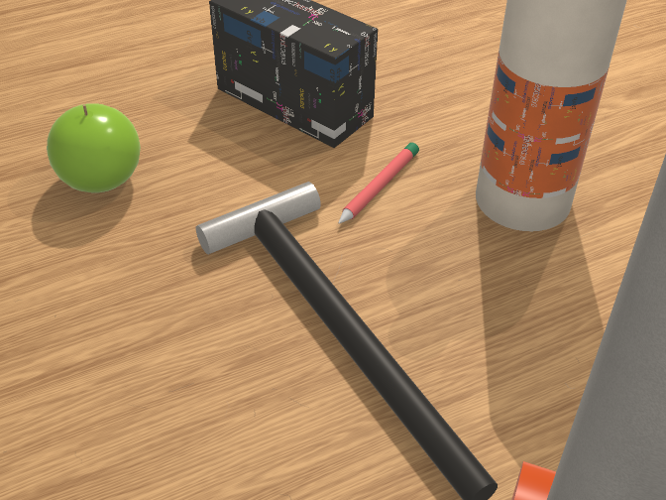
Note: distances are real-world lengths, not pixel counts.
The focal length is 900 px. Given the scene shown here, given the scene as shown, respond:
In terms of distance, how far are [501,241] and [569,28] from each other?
208mm

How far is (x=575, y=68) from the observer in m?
0.684

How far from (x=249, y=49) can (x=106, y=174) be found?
7.62 inches

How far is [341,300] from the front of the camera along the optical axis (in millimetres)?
715

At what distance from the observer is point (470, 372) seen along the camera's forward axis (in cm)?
69.7

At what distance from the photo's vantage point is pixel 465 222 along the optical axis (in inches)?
32.03

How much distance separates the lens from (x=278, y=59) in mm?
860

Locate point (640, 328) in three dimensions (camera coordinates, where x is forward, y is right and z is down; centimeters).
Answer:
(28.9, 9.8, 2.5)

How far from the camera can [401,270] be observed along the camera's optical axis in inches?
30.38

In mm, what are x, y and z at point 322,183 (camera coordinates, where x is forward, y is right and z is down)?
(849, -10, -63)

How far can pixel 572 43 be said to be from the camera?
66.8 cm

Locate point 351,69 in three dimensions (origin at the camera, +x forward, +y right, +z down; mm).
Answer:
(842, 17, -167)

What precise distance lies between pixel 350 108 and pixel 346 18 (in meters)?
0.085

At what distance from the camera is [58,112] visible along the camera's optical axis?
0.921 meters

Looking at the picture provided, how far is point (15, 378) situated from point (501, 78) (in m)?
0.446

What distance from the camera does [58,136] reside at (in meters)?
0.789

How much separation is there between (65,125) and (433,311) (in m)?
0.356

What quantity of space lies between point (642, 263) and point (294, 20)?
62.8cm
